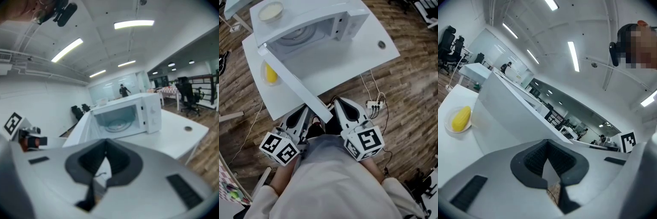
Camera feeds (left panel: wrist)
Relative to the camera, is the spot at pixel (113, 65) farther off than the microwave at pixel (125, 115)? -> Yes.
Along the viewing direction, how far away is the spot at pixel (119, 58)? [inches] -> The camera is 157.3 inches from the spot at pixel (119, 58).
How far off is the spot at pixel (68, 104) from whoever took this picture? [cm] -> 331.8 centimeters, roughly.
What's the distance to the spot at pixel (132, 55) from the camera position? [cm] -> Roughly 383.5 centimeters.
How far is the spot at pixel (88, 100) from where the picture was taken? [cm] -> It's about 539.5 centimeters away.
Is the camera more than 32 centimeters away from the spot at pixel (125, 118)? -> Yes.
